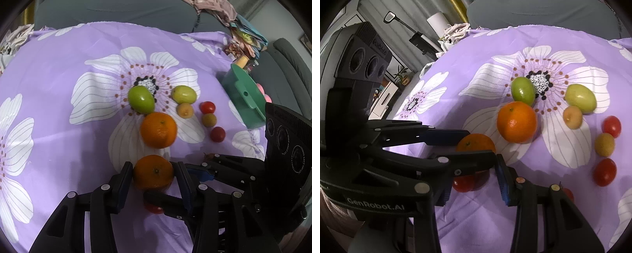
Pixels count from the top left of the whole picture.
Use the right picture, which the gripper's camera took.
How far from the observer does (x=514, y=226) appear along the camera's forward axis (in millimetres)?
88

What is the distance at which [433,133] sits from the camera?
0.444 feet

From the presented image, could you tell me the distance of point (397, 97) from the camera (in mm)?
1599

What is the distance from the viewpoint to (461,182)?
117mm

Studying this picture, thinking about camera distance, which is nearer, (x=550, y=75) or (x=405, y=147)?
(x=550, y=75)

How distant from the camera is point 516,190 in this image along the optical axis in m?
0.070

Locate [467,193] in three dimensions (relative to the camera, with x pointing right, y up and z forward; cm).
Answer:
(-1.1, -8.2, 13.1)

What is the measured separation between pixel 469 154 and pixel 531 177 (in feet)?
0.268

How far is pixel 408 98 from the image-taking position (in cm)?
36.7

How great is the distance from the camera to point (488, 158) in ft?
0.308

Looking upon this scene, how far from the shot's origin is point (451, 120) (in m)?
0.182

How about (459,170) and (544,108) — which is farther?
(544,108)

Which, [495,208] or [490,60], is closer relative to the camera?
[495,208]

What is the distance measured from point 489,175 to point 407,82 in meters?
2.187

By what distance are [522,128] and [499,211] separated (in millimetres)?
93

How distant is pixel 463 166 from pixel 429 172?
26 millimetres

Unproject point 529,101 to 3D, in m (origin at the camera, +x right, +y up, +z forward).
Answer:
(0.069, 0.033, 0.142)
